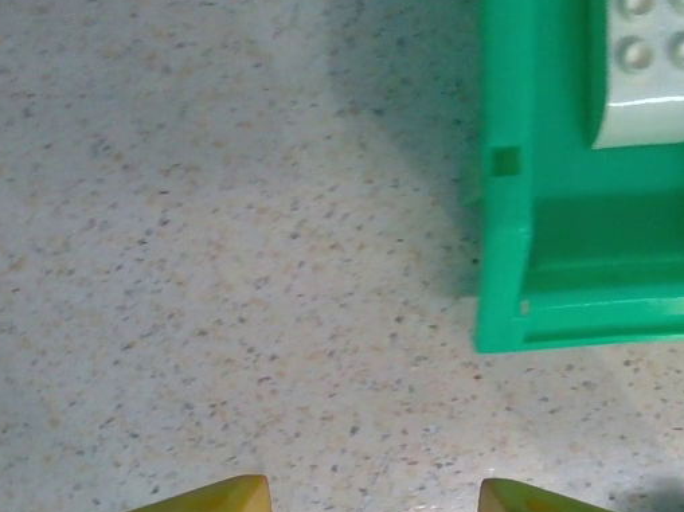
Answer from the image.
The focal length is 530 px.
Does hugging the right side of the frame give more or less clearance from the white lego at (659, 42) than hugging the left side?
Less.

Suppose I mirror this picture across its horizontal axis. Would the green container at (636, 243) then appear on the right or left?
Right.

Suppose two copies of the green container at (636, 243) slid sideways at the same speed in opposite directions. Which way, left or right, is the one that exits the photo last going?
Left.

